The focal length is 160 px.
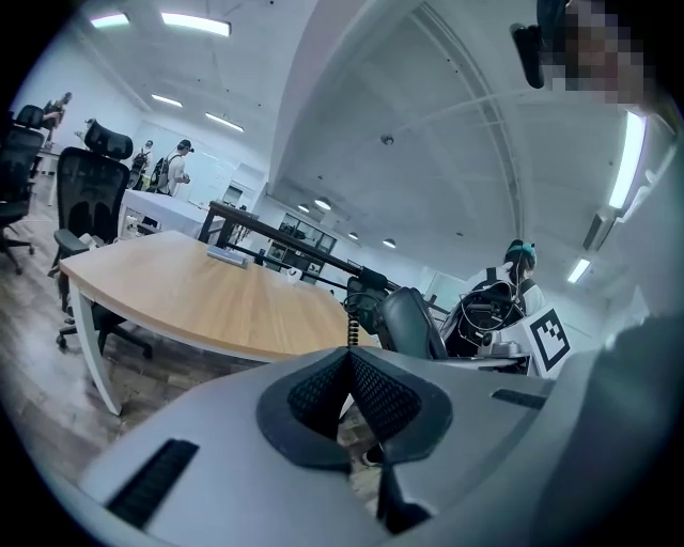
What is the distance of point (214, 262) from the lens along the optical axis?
0.693 meters

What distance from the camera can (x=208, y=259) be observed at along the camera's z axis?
0.690 metres

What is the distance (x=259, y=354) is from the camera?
36.6cm

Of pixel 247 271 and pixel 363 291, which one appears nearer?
pixel 247 271

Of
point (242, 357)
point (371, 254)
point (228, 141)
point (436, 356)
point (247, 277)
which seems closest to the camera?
point (436, 356)

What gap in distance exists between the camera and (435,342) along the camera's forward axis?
150mm

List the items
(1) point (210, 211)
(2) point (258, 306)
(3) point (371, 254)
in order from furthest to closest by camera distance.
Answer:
(3) point (371, 254), (1) point (210, 211), (2) point (258, 306)

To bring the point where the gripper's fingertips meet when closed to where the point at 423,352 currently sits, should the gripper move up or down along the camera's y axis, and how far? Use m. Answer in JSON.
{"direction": "down", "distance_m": 0.034}

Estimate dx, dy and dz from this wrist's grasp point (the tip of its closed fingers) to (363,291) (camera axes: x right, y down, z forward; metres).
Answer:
(0.203, 0.154, 1.417)

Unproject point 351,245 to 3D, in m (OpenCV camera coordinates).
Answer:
(0.382, -1.021, 6.664)

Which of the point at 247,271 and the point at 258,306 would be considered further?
the point at 247,271

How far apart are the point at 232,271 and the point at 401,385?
87.2cm

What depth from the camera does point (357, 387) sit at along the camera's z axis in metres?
0.090

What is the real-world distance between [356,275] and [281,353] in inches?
48.00

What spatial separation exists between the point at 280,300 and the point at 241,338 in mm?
344

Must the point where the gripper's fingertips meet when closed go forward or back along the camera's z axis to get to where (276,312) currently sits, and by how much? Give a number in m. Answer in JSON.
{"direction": "forward", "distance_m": 0.480}

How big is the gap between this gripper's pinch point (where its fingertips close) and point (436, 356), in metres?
0.106

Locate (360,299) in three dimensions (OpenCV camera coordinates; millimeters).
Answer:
(175, 282, 1484)

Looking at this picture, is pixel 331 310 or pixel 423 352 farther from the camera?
pixel 331 310

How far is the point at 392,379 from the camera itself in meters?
0.066

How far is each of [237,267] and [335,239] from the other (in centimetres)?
597.1

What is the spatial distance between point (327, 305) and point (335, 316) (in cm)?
13.8

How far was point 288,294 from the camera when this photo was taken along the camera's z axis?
0.821m

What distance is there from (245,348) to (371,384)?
15.75 inches

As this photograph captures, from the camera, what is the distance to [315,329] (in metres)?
0.615

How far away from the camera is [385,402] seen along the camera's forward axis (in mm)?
68

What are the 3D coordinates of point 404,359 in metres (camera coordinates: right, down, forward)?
(0.037, 0.053, 0.084)
